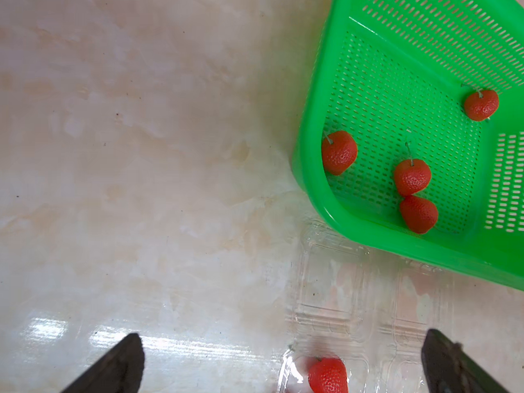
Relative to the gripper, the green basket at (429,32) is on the right.
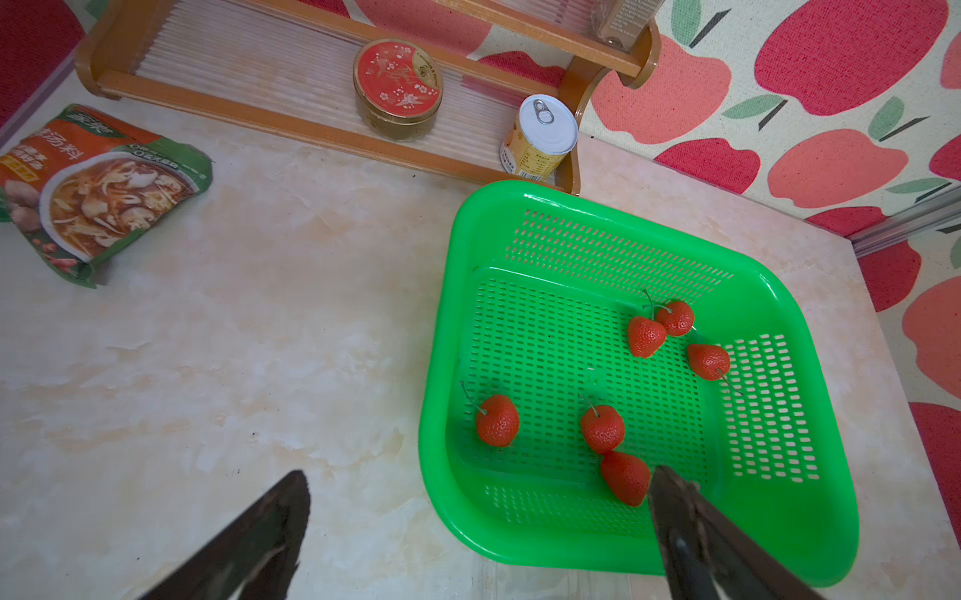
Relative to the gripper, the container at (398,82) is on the left.
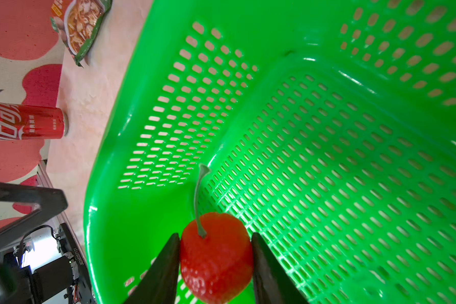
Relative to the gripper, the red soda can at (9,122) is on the left.
